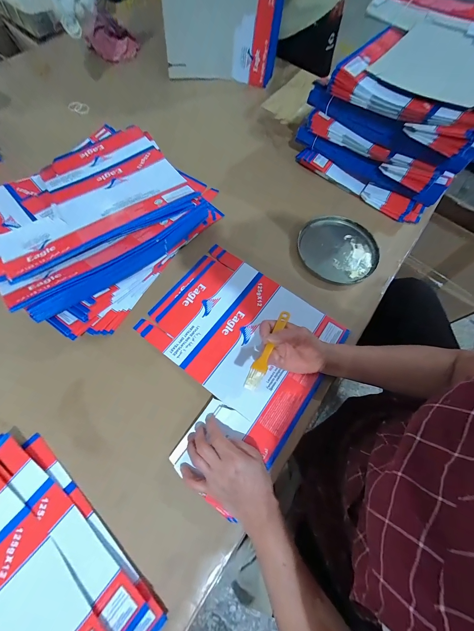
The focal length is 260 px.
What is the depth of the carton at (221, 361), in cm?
44.2
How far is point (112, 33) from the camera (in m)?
0.695
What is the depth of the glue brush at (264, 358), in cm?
37.6
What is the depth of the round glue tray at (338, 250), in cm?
54.7
